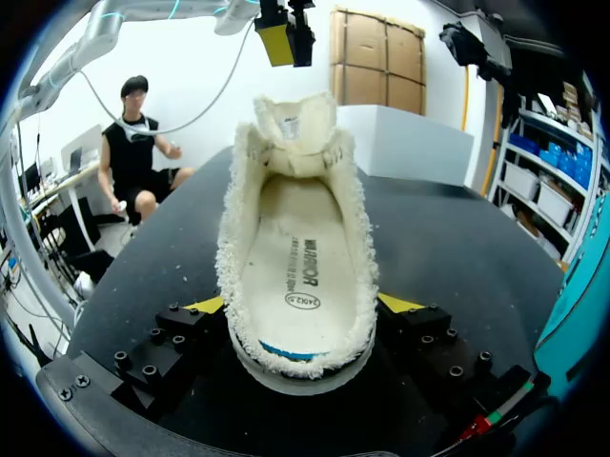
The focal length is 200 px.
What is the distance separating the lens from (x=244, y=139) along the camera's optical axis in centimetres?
10.6

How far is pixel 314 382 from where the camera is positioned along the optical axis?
62 mm

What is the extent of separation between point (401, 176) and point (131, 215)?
134.3 cm

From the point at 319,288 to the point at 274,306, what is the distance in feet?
0.087

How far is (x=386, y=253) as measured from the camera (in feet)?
0.575

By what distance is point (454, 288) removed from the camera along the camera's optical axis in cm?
13.2

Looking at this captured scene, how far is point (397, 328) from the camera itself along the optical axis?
0.073m

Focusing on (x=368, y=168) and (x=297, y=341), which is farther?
(x=368, y=168)

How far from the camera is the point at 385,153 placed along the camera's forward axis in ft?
1.164

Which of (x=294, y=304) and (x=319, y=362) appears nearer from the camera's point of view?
(x=319, y=362)

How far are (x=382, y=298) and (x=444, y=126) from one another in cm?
42.6

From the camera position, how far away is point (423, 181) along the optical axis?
386 mm

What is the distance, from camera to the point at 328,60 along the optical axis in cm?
112.8

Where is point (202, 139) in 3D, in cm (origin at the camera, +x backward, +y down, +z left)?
(-136.2, -69.2, 81.9)

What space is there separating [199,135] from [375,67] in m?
1.455

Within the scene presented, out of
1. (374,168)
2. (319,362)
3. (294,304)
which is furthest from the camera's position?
(374,168)

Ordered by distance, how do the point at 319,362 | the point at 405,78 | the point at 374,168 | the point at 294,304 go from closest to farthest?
1. the point at 319,362
2. the point at 294,304
3. the point at 374,168
4. the point at 405,78

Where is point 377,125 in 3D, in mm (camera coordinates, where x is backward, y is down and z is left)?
(-323, -186, -134)

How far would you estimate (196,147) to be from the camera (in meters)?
1.389

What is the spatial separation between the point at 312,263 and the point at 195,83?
170.8cm

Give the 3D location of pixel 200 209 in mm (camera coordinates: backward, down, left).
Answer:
(-235, -21, 134)

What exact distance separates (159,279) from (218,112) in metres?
1.548

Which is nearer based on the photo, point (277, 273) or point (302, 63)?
point (277, 273)
